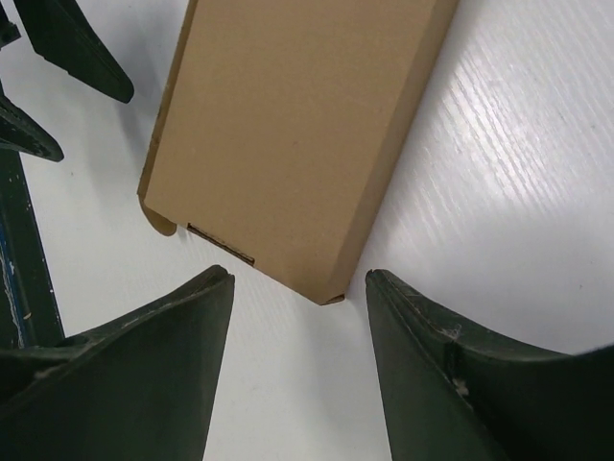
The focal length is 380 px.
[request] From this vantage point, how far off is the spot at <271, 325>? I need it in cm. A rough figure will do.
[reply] That's 22 centimeters.
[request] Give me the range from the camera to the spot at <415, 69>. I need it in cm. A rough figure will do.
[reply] Its depth is about 16 centimeters.
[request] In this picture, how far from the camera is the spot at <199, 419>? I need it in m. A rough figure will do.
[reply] I'd estimate 0.10 meters.
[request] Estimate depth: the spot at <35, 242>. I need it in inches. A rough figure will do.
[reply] I'd say 14 inches.
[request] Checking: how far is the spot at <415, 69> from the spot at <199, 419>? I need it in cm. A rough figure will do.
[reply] I get 15 centimeters.
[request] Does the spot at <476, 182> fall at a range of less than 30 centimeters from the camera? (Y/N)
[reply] Y
